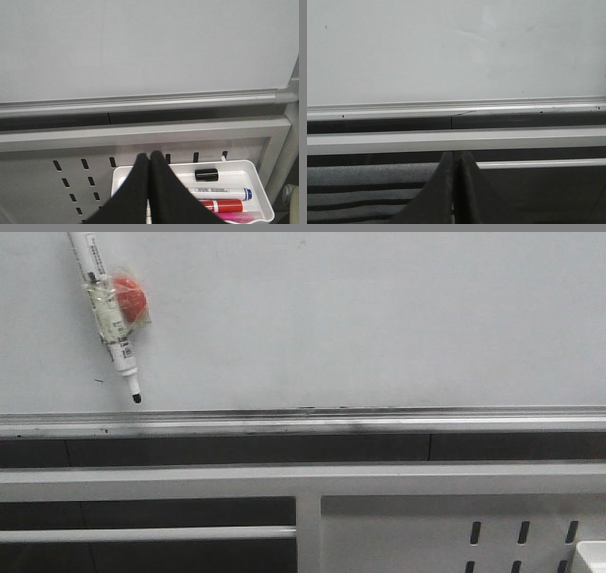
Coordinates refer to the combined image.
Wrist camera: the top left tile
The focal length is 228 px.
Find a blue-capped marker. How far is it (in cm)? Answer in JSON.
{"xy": [224, 192], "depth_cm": 31.1}
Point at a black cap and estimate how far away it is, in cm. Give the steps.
Position in the image: (206, 174)
Endpoints: (195, 176), (218, 174)
Size in pixels = sqrt((218 - 195)**2 + (176 - 174)**2) = 23 px
Physical size ~ 3.4 cm
Depth = focal length * physical size / size in pixels = 228 * 3.4 / 23 = 33.7 cm
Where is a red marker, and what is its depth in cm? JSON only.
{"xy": [224, 205], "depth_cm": 29.9}
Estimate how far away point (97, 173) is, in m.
0.371
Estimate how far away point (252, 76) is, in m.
0.299
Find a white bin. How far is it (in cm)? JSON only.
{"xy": [247, 168], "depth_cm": 33.3}
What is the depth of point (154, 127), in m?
0.310
